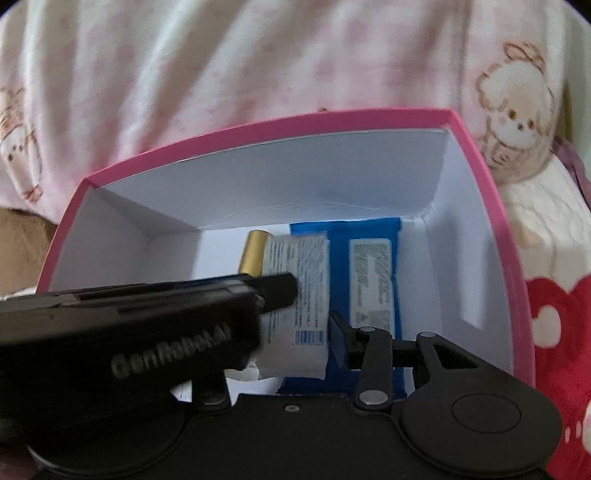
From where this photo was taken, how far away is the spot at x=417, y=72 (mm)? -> 143
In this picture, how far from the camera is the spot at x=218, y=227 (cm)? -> 24.6
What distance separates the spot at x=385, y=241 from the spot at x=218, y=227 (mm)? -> 148
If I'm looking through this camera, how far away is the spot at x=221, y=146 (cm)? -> 15.7
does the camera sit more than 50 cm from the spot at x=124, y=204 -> No
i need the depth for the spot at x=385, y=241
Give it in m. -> 0.185
